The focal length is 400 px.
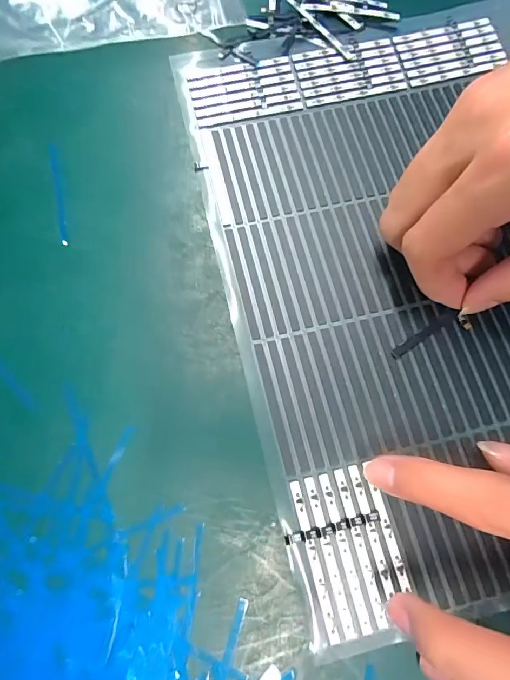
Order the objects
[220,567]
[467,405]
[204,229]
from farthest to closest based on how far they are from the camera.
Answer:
[204,229] → [467,405] → [220,567]

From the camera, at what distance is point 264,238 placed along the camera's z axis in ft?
0.684

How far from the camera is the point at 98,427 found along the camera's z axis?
0.175 metres

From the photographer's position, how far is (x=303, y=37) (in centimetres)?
24.4

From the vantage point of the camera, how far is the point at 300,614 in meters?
0.158

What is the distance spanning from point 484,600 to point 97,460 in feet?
0.547

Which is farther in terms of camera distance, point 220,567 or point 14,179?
point 14,179

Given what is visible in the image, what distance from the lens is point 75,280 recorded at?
195mm

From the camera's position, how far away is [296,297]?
19.9cm

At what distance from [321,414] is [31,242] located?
6.52 inches

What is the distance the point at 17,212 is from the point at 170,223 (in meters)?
0.078

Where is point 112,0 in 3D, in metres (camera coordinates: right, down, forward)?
(-0.084, -0.200, 0.238)

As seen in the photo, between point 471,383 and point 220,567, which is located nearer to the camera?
point 220,567

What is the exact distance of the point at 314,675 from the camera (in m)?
0.153

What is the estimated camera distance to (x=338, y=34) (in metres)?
0.247

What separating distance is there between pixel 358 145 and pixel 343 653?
9.54 inches

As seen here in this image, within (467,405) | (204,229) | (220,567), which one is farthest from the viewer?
(204,229)

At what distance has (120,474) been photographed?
170mm

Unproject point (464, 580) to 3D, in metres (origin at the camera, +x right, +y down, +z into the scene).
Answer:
(0.085, 0.097, 0.163)

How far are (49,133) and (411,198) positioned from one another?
7.72 inches

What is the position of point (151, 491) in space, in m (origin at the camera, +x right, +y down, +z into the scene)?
(-0.044, 0.064, 0.169)
